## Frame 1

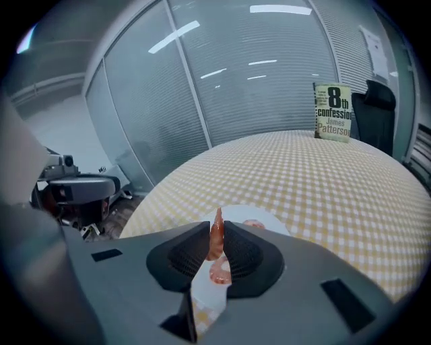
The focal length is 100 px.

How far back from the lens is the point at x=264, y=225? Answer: approximately 13.1 centimeters
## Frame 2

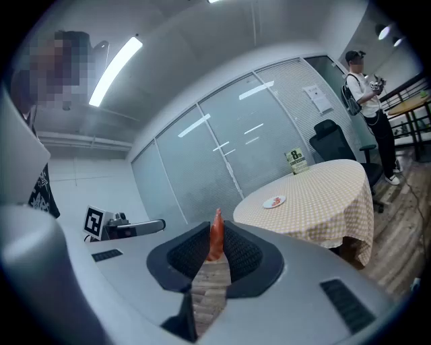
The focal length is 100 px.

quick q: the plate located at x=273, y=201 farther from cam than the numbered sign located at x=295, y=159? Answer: no
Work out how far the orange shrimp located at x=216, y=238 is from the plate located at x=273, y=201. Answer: approximately 63.4 centimeters
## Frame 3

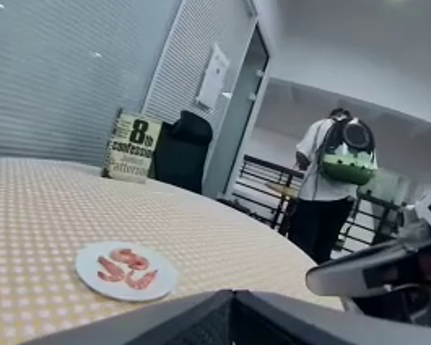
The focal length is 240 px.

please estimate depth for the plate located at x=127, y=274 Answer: approximately 33.9 centimeters
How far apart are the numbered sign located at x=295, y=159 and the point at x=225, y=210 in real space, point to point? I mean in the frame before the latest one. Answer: approximately 112.1 centimeters
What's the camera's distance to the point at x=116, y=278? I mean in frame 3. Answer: approximately 31.7 centimeters
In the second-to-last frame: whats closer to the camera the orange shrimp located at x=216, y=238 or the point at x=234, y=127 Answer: the orange shrimp located at x=216, y=238
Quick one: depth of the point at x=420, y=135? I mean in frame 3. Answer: approximately 288.7 centimeters
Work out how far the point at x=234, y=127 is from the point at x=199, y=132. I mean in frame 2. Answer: approximately 57.1 centimeters
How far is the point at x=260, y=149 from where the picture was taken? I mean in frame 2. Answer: approximately 128.9 centimeters
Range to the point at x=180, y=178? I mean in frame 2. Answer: approximately 168.3 centimeters
